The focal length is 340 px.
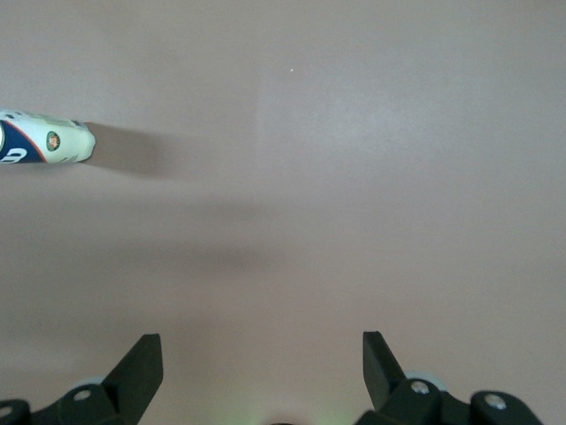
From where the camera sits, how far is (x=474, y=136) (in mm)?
588

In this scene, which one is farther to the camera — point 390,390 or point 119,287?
point 119,287

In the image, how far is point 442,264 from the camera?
2.056 ft

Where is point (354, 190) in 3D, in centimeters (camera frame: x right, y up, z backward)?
(12.3, 4.1, -61.0)

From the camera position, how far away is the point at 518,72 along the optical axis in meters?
0.568

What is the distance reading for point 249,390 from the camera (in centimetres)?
68.2

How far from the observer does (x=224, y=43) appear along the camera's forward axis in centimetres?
57.6

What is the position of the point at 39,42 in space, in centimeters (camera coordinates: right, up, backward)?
(-42.4, 29.6, -58.5)

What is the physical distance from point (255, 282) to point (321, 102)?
1.134 ft

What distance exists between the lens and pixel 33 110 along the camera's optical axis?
604 mm

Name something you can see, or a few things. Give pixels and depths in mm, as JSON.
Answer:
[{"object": "can", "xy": [45, 142], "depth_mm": 481}]

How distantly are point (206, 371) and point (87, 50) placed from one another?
0.631 meters

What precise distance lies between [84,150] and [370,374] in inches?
23.91

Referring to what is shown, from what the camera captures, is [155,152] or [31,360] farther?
[31,360]

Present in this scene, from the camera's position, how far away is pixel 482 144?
58.9 cm

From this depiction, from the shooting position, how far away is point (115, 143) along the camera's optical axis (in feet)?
2.000

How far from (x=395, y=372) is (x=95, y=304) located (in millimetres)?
693

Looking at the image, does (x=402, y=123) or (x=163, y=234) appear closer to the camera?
(x=402, y=123)
